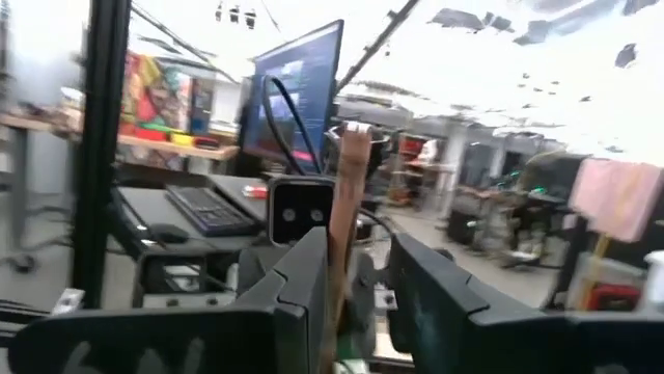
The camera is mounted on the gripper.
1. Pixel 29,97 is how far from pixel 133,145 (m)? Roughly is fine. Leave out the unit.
2.0
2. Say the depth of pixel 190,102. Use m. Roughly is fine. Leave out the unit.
4.0
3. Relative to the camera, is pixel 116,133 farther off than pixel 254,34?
No
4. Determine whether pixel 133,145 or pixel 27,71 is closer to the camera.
pixel 133,145
